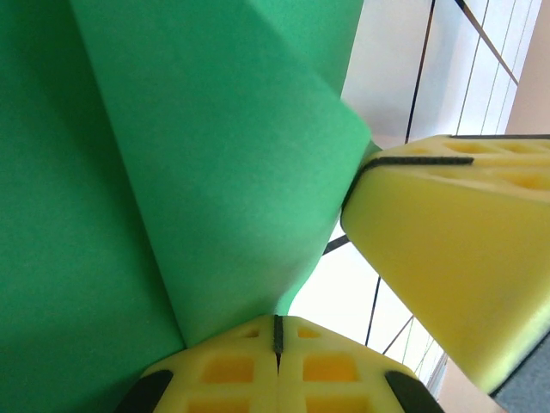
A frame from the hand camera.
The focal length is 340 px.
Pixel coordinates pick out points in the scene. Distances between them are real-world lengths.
The Euclidean distance from the point at 418,237 to the point at 339,47 measures 5.7 cm.
Between the point at 339,47 and the point at 512,253, the one that lies farther from the camera is the point at 339,47.
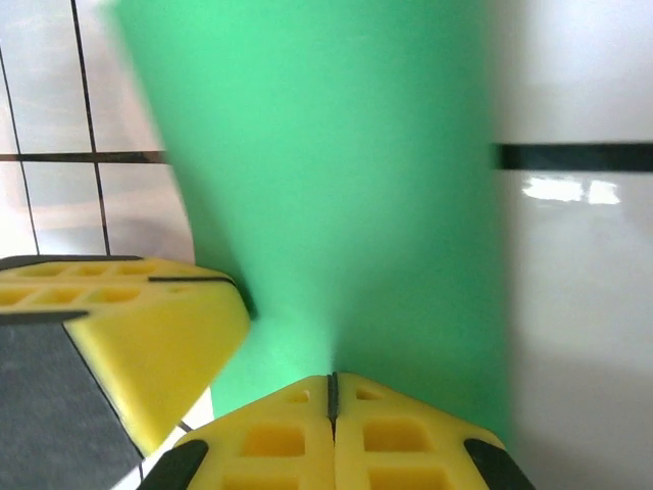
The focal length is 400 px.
The Euclidean distance from the point at 208,278 to the point at 222,395 measures 4.6 cm.
Between the point at 269,229 and the point at 66,67, the one that lies farther from the camera is the point at 66,67.
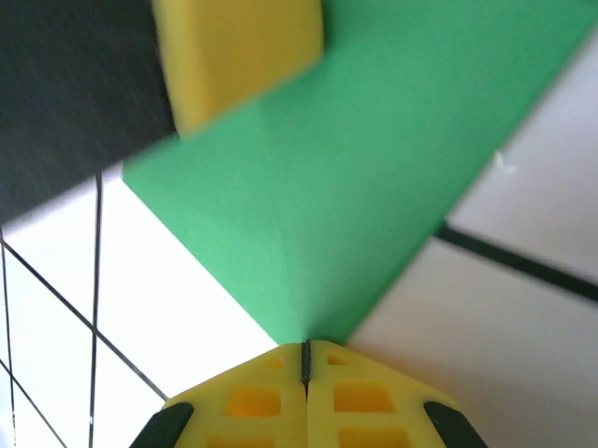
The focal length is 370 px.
The Euclidean distance from the point at 456,259 to the point at 290,50 measures 5.0 cm.
Between the point at 223,133 and the point at 312,28, the one that lies farther from the camera is the point at 223,133.
